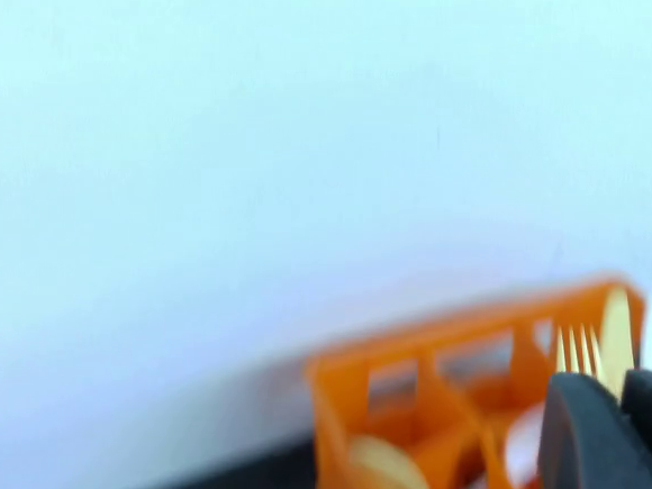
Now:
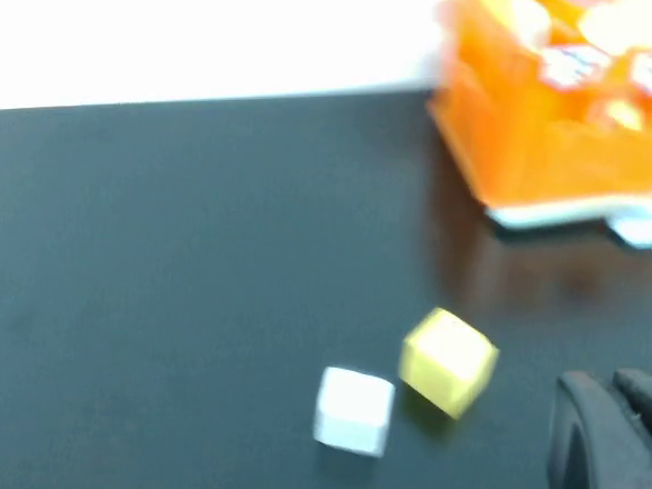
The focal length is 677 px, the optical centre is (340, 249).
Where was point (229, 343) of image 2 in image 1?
out of view
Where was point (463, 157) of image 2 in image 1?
out of view
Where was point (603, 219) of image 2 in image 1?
out of view
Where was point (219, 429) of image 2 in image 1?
out of view
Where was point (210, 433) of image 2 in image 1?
out of view
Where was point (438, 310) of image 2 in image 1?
out of view
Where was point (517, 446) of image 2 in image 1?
out of view
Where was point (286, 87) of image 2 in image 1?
out of view
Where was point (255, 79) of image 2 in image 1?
out of view
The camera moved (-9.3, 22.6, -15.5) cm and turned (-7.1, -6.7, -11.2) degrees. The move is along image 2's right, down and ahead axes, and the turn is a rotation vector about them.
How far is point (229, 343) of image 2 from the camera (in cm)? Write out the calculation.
Match in image 1: out of view, so can't triangulate
Estimated depth ~ 41.3 cm
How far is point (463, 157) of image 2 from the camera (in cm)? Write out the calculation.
Match in image 1: out of view, so can't triangulate
Estimated depth ~ 55.4 cm
